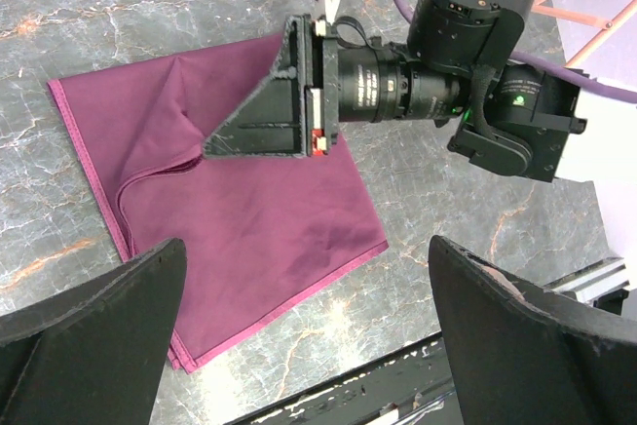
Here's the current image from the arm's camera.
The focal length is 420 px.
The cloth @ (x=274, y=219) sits 25.0 centimetres from the gripper's fingertips.
